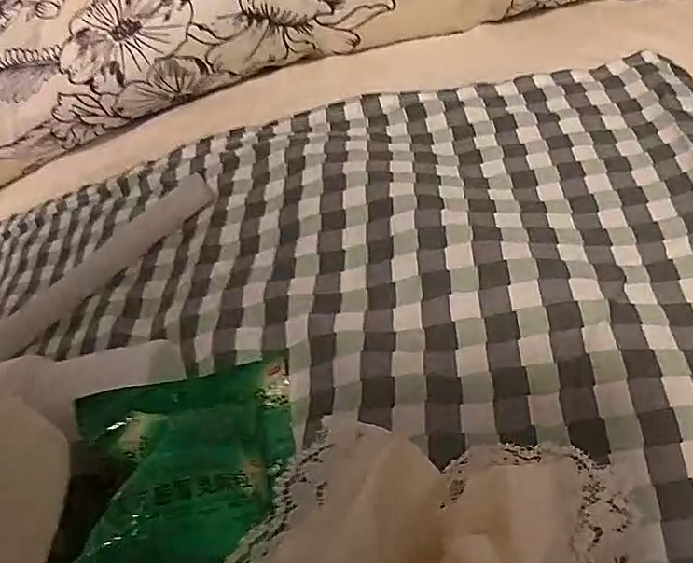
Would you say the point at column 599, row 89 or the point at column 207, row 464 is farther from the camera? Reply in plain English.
Between the point at column 599, row 89 and the point at column 207, row 464, the greater distance from the camera belongs to the point at column 599, row 89.
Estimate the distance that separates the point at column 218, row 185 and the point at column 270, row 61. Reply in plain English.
The point at column 218, row 185 and the point at column 270, row 61 sit about 16.5 centimeters from each other.
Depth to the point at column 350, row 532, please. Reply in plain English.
The point at column 350, row 532 is at a depth of 9.2 centimeters.
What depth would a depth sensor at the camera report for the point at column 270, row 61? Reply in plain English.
The distance from the camera to the point at column 270, row 61 is 39.4 centimeters.
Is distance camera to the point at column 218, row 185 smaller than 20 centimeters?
No.
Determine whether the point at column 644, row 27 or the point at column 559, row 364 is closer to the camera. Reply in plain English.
Between the point at column 644, row 27 and the point at column 559, row 364, the one more in the foreground is the point at column 559, row 364.
